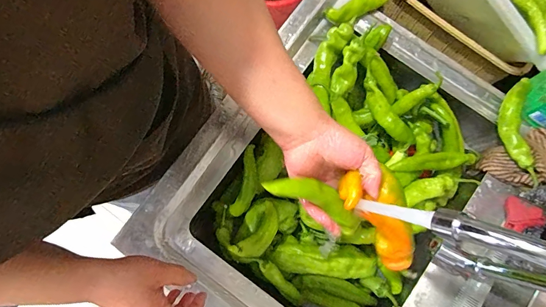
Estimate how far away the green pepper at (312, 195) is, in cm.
39.2
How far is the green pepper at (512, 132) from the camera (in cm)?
51.4
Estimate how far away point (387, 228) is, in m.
0.390
